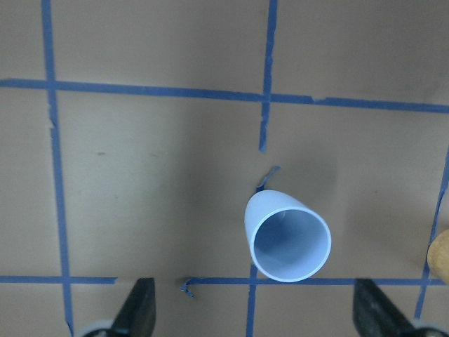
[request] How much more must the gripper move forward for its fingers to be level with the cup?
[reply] 218 millimetres
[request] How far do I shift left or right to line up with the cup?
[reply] right: 60 millimetres
